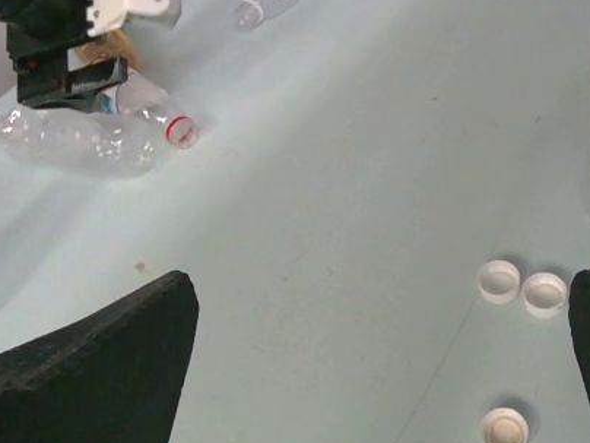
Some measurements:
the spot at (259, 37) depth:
0.757 m
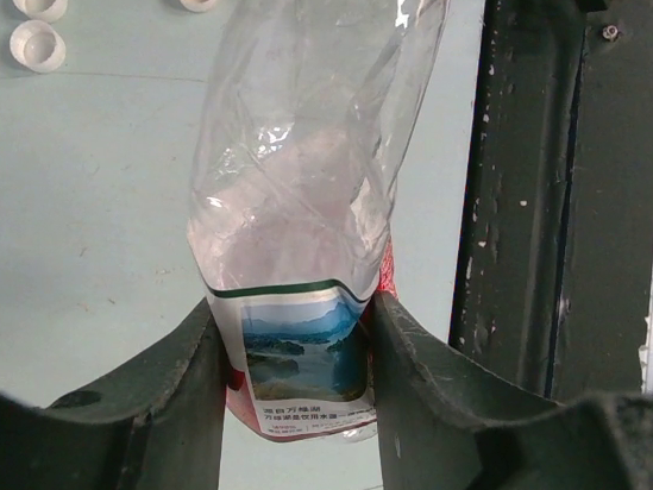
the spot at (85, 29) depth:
0.337 m
